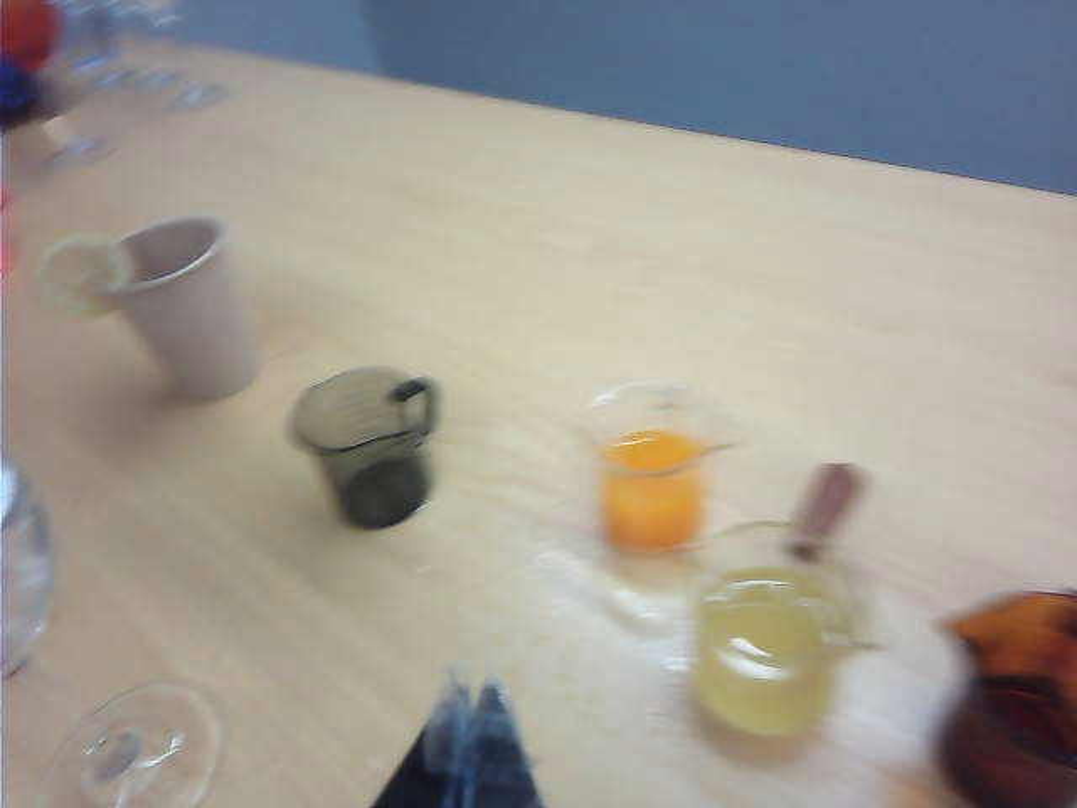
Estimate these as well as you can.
Operator: Check whether the width of the grey cup is under 0.047 m. (yes/no)
Robot: No
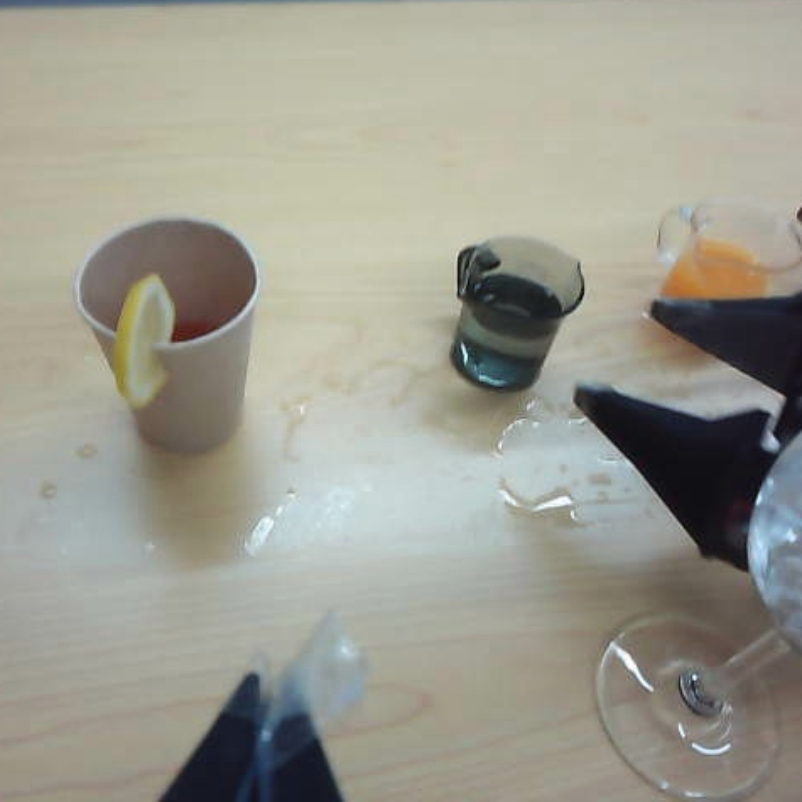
Operator: Check whether the width of the cup is under 0.09 m. (yes/no)
Robot: Yes
